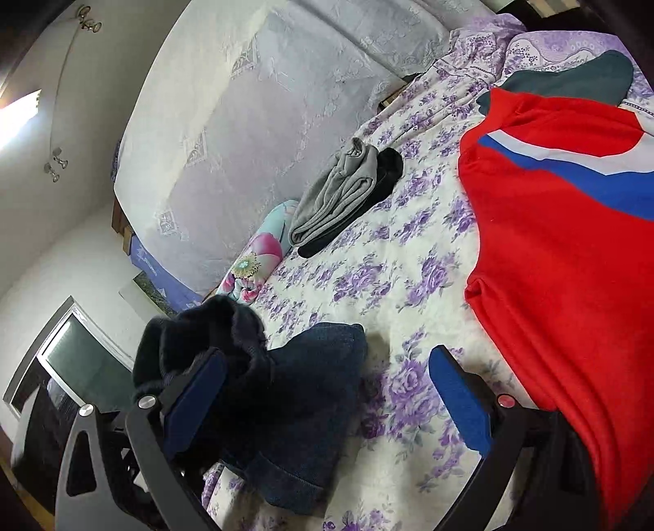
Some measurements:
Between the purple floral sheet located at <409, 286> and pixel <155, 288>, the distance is two hundred ten centimetres.
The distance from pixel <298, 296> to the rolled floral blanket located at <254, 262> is thirty-one centimetres.
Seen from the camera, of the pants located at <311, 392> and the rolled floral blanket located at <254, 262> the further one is the rolled floral blanket.
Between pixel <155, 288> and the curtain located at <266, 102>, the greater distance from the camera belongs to pixel <155, 288>.
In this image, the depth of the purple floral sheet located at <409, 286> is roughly twenty centimetres.
